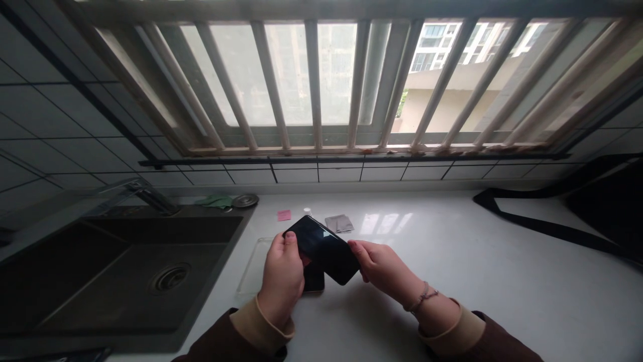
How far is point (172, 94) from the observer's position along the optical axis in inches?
17.50

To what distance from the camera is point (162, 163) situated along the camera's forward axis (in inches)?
19.67

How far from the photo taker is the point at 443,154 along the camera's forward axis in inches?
20.04

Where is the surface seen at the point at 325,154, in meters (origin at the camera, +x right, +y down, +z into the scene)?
(-0.003, -0.116, 0.503)

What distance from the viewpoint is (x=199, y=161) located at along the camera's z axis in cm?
51.1

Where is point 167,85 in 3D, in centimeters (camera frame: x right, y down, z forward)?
(-42.6, -34.4, 43.1)

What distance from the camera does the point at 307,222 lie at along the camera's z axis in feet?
1.152

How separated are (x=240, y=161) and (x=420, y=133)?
56.0cm

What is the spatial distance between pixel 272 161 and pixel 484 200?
0.732 metres

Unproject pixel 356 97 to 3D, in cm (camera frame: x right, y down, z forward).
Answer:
(7.4, -27.4, 39.3)

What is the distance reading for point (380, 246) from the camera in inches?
11.54

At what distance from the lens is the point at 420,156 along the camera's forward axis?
0.512 m

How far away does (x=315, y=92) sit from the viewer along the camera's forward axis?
1.258 feet

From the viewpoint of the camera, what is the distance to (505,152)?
0.506 metres

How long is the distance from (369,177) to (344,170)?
0.104 m
